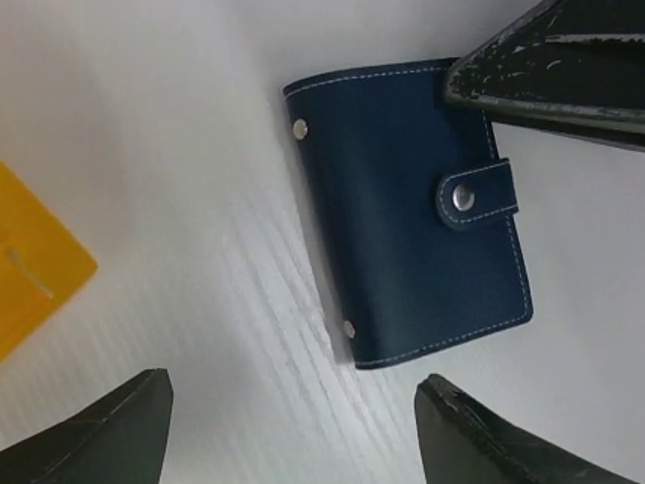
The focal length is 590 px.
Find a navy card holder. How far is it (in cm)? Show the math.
Pixel: (409, 181)
Endpoints: (380, 66), (451, 345)
Span in pixels = √((451 - 380)² + (345 - 66)²) = 288 px
Actual span ≈ 10.2 cm
Depth = focal length × actual span / span in pixels = 590 × 10.2 / 288 = 20.9 cm
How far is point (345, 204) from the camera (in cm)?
20.5
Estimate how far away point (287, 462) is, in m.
0.216
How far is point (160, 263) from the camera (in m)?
0.201
